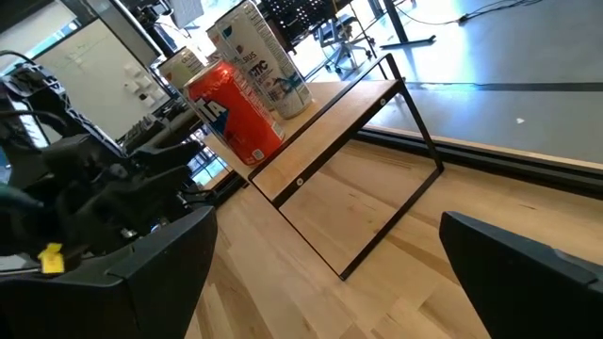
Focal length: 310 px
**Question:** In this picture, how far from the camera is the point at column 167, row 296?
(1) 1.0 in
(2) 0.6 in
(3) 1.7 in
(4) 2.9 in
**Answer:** (4)

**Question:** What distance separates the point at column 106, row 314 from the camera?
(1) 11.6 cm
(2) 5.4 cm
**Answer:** (2)

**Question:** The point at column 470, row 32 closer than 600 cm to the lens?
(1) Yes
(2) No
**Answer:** (1)

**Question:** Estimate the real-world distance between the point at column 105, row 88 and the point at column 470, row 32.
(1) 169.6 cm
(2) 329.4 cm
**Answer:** (2)

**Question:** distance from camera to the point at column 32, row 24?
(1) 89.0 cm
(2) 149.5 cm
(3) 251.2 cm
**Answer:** (3)

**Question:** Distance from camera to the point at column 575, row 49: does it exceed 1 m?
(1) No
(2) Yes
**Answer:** (2)

